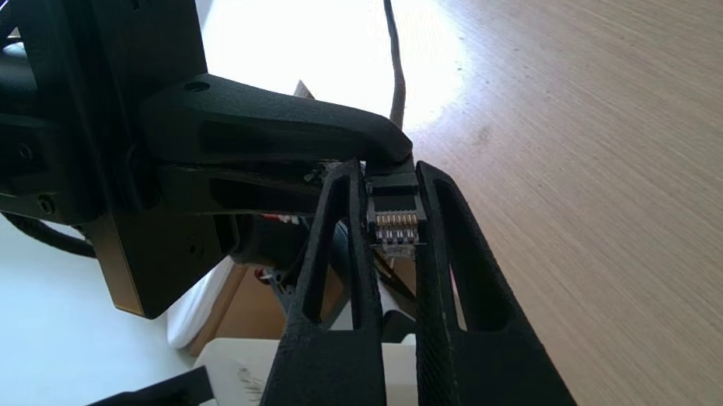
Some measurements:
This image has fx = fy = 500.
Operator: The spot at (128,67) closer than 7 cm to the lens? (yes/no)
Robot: No
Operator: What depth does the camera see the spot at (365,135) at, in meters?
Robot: It's roughly 0.132 m from the lens.
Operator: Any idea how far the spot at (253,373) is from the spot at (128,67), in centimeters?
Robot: Close to 25.0 cm.
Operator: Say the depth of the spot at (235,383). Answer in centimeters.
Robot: Approximately 33.1 cm.
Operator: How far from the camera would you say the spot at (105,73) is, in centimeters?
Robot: About 14.0 cm from the camera.
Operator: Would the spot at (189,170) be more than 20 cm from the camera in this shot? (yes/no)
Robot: No
